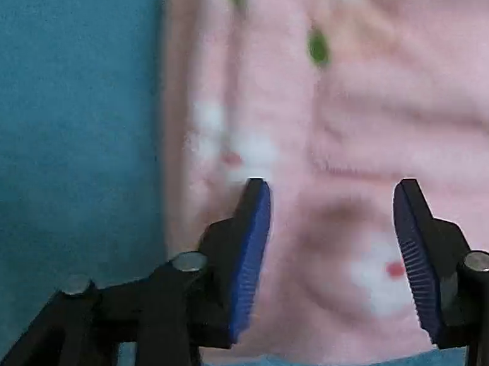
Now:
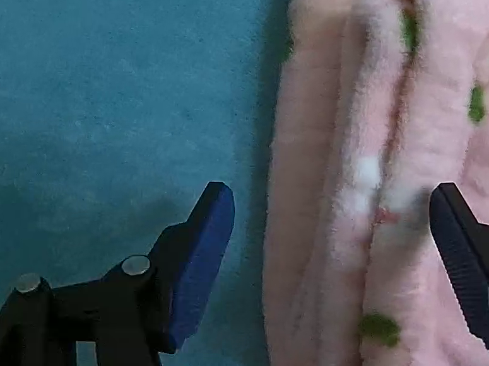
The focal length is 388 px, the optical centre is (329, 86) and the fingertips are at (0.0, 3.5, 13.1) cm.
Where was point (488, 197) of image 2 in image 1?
[345, 139]
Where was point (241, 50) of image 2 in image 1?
[135, 32]
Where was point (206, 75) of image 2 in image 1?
[109, 59]
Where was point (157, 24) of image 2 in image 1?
[67, 20]
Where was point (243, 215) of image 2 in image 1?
[149, 177]
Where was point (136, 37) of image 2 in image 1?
[53, 34]
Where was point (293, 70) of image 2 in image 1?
[170, 41]
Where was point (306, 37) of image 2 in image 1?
[176, 10]
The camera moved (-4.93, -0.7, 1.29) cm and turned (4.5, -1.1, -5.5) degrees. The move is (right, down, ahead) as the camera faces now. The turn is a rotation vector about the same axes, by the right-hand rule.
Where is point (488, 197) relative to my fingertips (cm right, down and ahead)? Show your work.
In image 1: (345, 139)
Lens distortion: too large to triangulate
Depth by eye ≈ 13.7 cm
Right of the camera ≈ 6.2 cm
Down from the camera ≈ 4.3 cm
Offset = (right, down, depth) - fingertips = (6.2, 4.3, 13.7) - (0.0, 3.5, 13.1) = (6.2, 0.8, 0.6) cm
Between the fingers? no
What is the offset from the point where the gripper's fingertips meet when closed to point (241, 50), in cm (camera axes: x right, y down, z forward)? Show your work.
In image 1: (135, 32)
Lens distortion: too large to triangulate
Depth by eye ≈ 15.5 cm
Right of the camera = (x - centre x) · depth / focal length = (241 - 329) · 15.5 / 388 = -3.5 cm
Down from the camera = (y - centre y) · depth / focal length = (50 - 86) · 15.5 / 388 = -1.4 cm
Offset = (right, down, depth) - fingertips = (-3.5, -1.4, 15.5) - (0.0, 3.5, 13.1) = (-3.5, -4.9, 2.4) cm
Between the fingers? no
